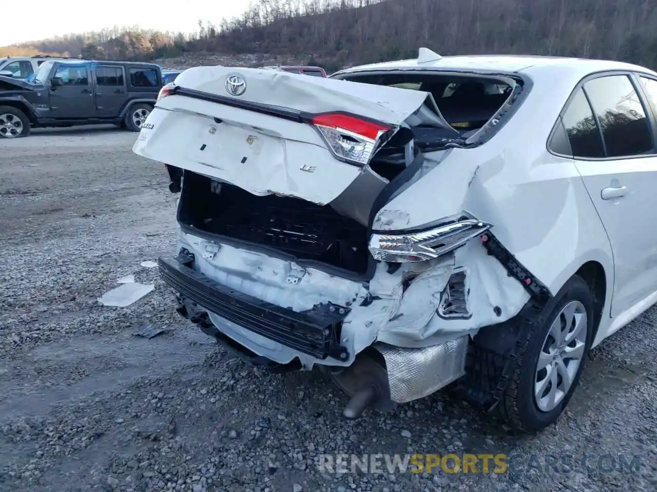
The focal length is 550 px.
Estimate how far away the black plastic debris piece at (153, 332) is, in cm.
377.9
